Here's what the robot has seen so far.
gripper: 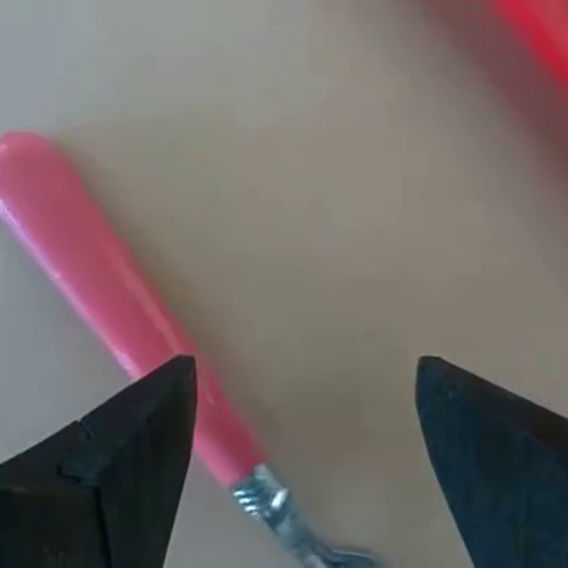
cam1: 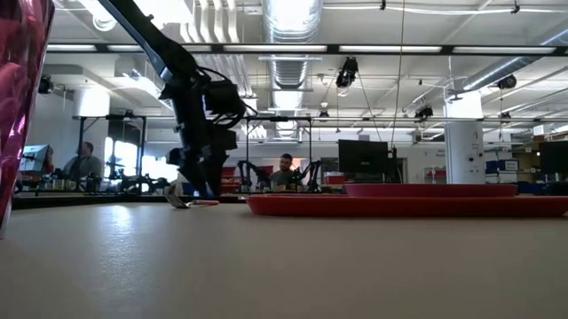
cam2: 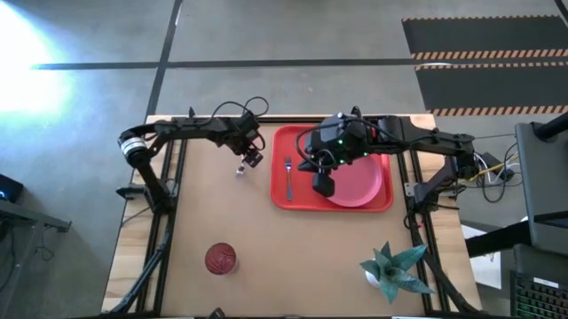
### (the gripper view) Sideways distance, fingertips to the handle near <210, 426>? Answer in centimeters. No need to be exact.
Left by 2 centimetres.

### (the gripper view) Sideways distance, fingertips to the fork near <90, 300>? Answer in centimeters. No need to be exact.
Left by 5 centimetres.

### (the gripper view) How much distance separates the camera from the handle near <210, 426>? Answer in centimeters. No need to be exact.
About 13 centimetres.

